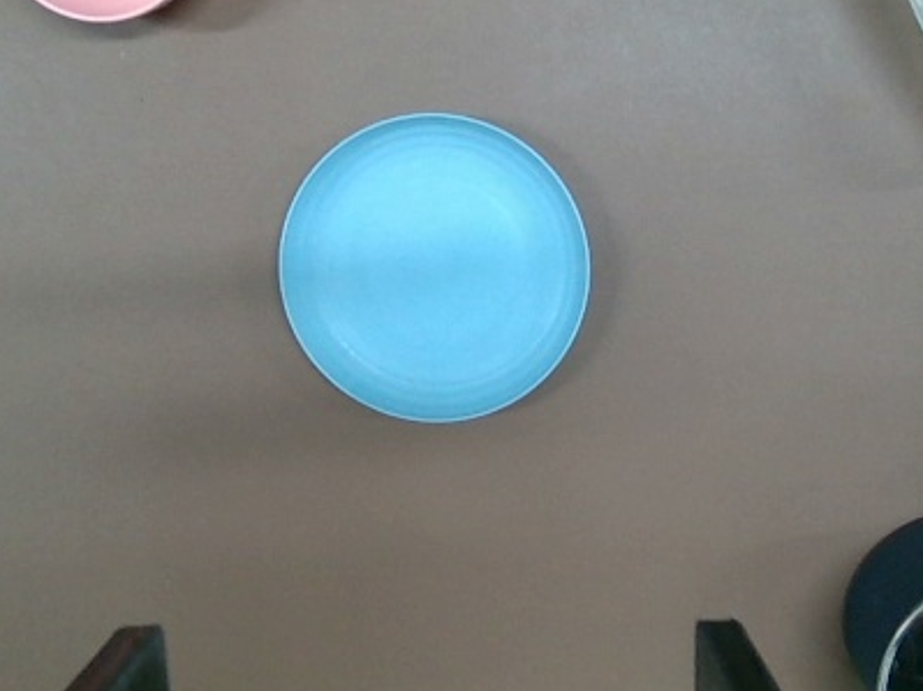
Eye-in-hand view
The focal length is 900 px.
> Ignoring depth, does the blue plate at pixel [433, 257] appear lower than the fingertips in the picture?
no
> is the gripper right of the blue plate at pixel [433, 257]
yes
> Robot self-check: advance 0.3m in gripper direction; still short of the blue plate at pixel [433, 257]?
yes
